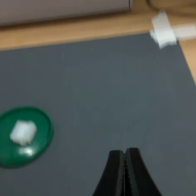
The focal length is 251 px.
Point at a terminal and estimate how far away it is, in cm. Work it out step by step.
Position in the image: (23, 132)
Endpoints: (13, 127), (33, 137)
Apparent span = √((33 - 13)² + (137 - 127)²) = 22 px
Physical span ≈ 2.8 cm
Distance from the camera = focal length × physical span / apparent span = 251 × 2.8 / 22 = 31.9 cm
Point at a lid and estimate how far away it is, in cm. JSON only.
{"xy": [5, 151], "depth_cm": 31.9}
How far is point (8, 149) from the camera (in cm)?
32.0
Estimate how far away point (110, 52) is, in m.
0.413
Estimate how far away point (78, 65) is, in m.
0.401
